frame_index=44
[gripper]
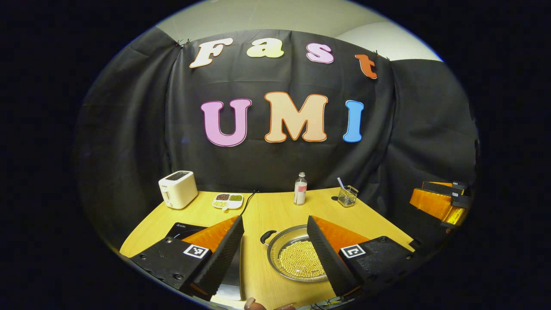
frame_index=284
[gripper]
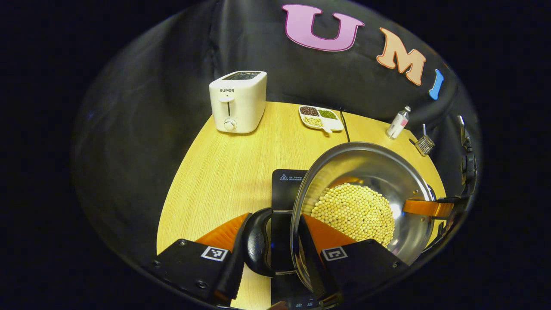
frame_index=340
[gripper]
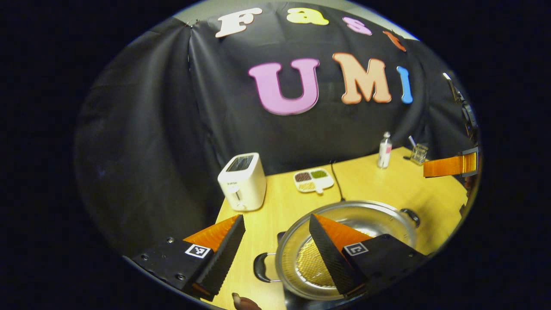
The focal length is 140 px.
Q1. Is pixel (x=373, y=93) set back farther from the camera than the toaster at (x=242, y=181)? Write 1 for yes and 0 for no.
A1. 1

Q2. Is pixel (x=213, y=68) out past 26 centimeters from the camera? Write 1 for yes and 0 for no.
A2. 1

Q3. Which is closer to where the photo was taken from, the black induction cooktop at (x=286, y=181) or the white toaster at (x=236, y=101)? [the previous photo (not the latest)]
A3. It looks like the black induction cooktop is nearer.

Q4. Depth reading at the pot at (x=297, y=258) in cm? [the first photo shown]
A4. Depth: 30.0 centimeters.

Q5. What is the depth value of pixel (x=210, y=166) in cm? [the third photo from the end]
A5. Around 76.7 centimeters.

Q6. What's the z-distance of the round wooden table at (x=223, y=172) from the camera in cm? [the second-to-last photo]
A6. I'd estimate 29.5 centimeters.

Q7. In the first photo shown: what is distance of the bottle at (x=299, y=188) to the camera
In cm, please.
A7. 63.0 centimeters from the camera.

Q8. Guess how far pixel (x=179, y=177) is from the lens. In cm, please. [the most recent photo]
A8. That's 46.4 centimeters.

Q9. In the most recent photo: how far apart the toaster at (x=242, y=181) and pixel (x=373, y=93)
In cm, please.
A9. ~74.9 centimeters

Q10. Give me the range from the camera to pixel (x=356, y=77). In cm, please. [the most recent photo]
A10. Pixel (x=356, y=77) sits about 45.8 centimeters away.

